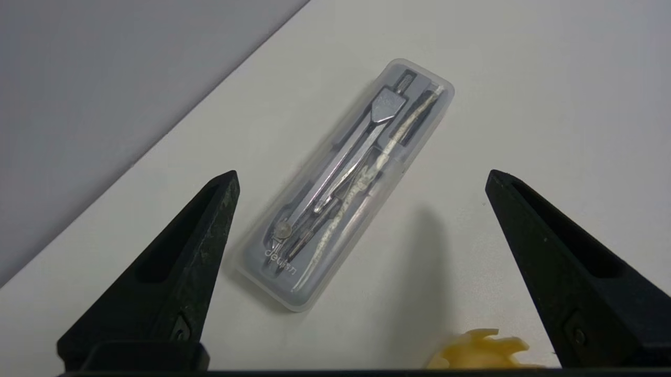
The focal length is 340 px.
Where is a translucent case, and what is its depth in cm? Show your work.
Position in the image: (343, 189)
Edge pixels: (311, 155), (381, 205)
Apparent size = √((381 - 311)² + (205 - 155)²) = 86 px
Real size ≈ 4.2 cm
Depth = focal length · real size / apparent size = 340 · 4.2 / 86 = 16.6 cm
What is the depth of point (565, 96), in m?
0.20
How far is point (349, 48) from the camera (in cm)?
20.9
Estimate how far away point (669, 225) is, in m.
0.16
